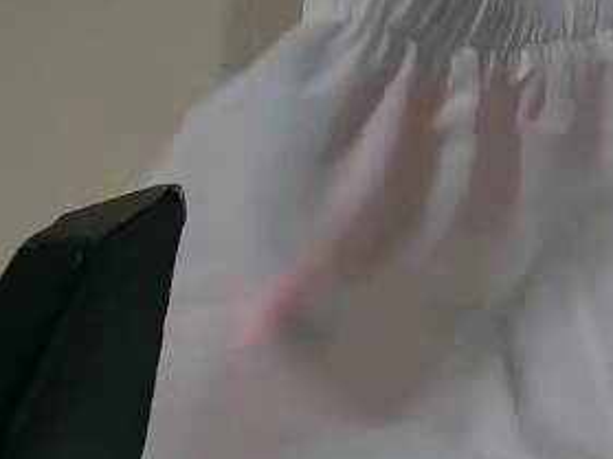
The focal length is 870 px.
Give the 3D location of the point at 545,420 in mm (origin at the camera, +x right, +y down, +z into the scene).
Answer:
(71, 57, 258)

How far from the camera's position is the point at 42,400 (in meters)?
0.07

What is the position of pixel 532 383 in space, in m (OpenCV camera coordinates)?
(0.069, 0.047, 0.264)

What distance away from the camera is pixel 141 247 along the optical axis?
9.2 cm

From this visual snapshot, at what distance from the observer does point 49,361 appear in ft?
0.23

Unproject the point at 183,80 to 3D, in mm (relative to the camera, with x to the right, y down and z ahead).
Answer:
(-67, -82, 477)

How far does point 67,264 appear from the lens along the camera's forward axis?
3.06 inches

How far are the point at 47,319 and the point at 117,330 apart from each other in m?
0.01

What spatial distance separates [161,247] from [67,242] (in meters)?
0.02

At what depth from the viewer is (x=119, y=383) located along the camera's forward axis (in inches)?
3.32

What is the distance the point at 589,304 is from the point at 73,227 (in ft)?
0.71

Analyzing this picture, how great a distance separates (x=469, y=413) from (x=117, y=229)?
0.668 feet

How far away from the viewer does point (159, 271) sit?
98 mm

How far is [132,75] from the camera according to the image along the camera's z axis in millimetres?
508

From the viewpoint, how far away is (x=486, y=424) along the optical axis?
0.869 feet

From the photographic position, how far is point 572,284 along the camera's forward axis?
27.5cm
